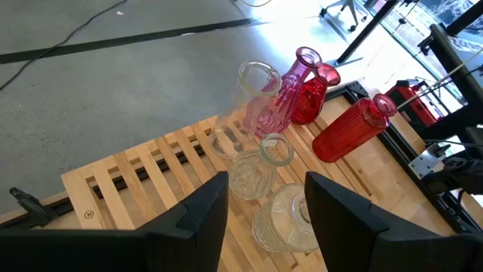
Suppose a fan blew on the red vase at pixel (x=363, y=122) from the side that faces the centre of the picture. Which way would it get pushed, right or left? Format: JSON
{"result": "right"}
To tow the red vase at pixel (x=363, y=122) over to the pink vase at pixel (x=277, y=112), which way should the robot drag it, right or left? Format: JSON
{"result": "left"}
